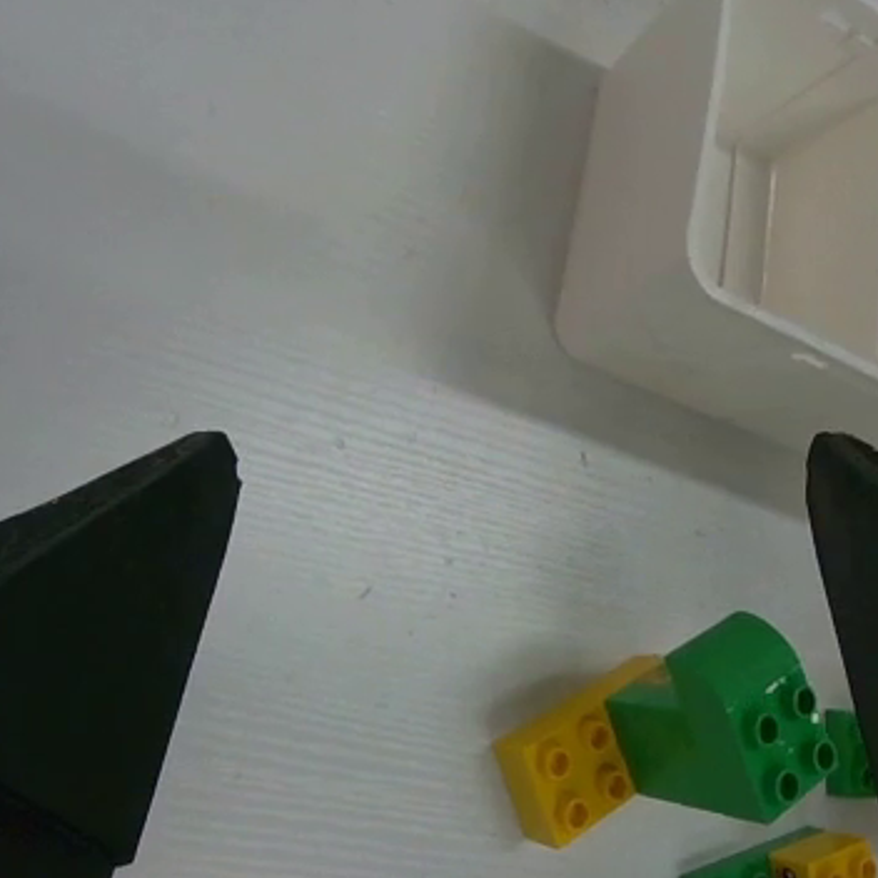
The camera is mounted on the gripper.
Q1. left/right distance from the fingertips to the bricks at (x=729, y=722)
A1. My estimate is 1.9 in to the right.

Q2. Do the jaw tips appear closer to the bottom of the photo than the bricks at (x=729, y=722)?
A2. No.

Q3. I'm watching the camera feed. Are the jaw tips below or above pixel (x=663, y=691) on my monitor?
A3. The jaw tips appear above pixel (x=663, y=691) in the image.

